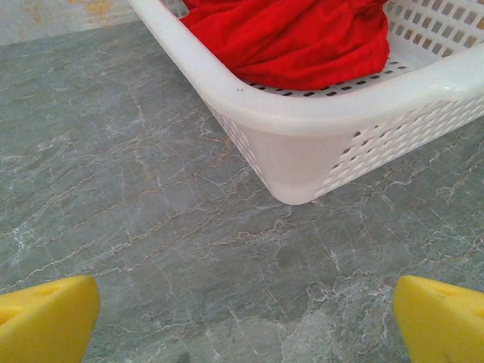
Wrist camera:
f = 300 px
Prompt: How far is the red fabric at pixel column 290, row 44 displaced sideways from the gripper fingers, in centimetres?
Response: 3.4 cm right.

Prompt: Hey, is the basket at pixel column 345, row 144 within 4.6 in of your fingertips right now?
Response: Yep.

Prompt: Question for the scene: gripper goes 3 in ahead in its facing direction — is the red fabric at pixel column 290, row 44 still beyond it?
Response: Yep.

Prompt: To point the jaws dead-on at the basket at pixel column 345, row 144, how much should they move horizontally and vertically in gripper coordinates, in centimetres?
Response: 4.3 cm right, then 3.0 cm up.

